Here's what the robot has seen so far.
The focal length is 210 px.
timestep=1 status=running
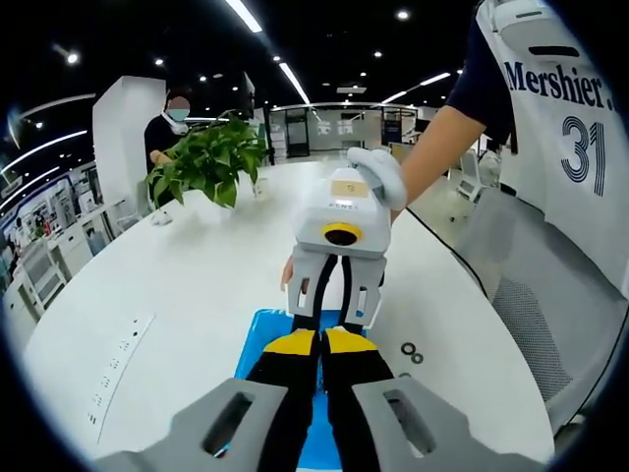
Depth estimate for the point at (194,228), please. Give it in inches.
23.4 inches
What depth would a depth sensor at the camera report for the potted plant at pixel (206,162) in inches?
18.4 inches
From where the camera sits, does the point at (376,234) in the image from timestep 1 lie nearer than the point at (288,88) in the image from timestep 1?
Yes
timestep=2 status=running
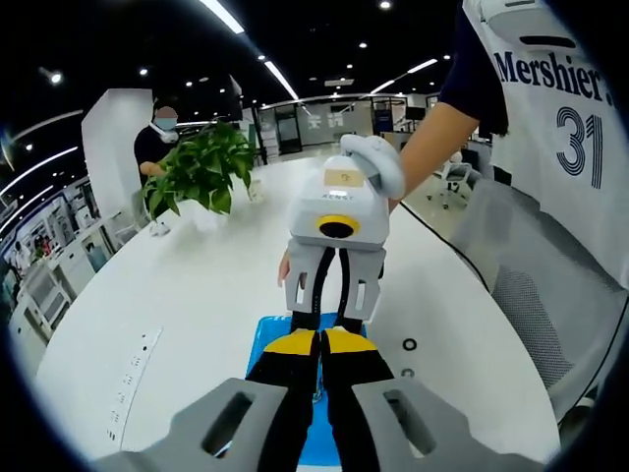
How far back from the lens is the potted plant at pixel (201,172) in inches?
18.4 inches
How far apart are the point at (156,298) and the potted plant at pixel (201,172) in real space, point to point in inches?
13.2 inches
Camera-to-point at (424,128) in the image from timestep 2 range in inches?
9.2 inches
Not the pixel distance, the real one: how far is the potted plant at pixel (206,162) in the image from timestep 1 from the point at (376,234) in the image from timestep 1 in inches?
19.6 inches
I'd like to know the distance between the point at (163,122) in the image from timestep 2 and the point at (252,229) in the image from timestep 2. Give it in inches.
47.5 inches
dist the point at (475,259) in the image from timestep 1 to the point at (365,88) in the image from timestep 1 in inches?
225.0 inches
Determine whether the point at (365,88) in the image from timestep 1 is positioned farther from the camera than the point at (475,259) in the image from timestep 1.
Yes
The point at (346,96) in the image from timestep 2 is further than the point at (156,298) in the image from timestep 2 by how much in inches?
174.0 inches
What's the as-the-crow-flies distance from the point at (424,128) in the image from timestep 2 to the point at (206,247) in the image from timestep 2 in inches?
22.5 inches
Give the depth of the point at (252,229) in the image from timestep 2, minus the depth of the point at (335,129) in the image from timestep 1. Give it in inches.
-175.2 inches
